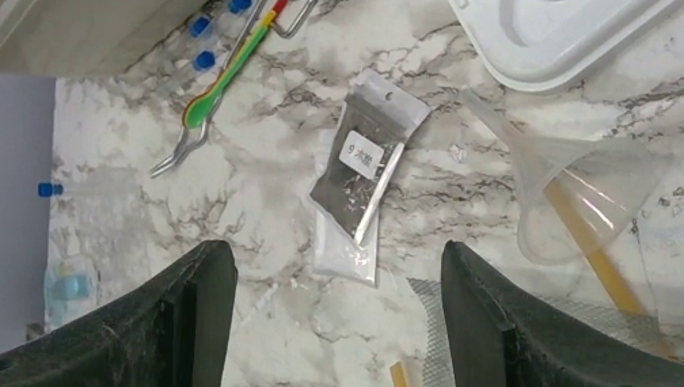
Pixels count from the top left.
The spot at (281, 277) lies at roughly 42.4 centimeters from the camera.
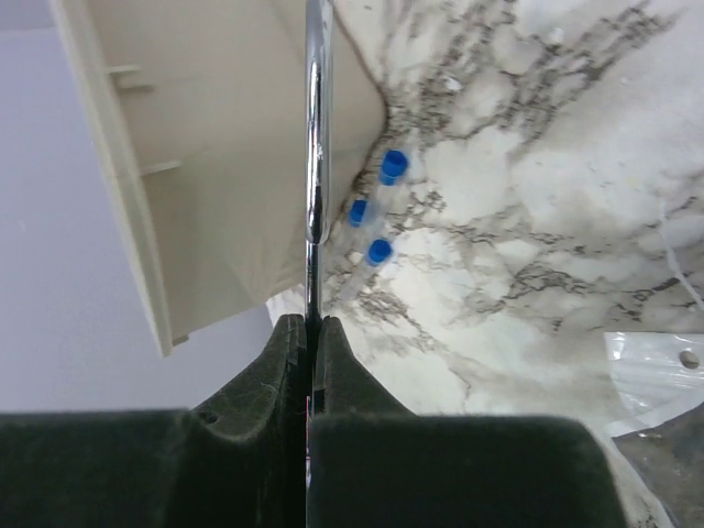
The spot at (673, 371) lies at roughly 15.8 centimeters from the camera.
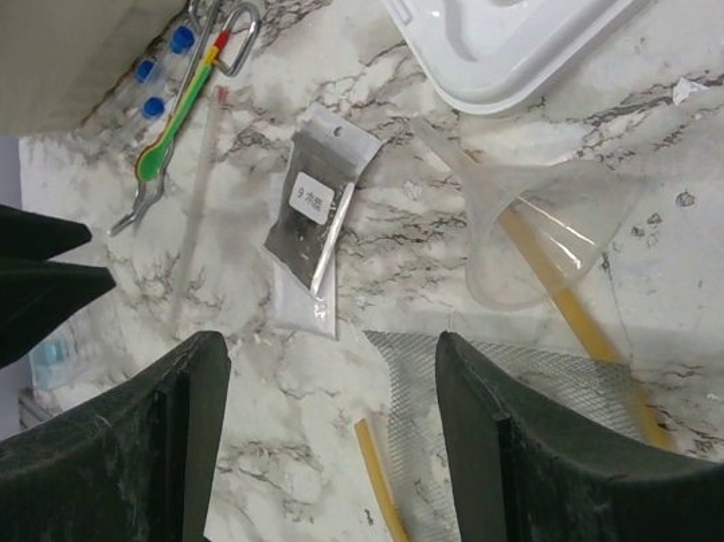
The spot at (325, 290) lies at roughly 33.1 centimeters from the camera.
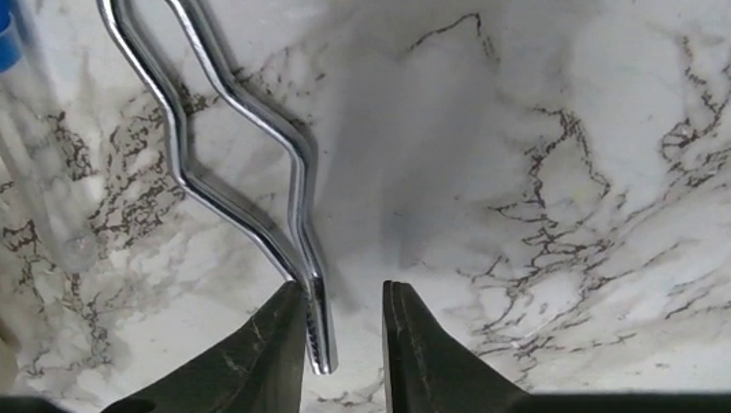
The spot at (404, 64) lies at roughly 11.4 centimeters from the camera.
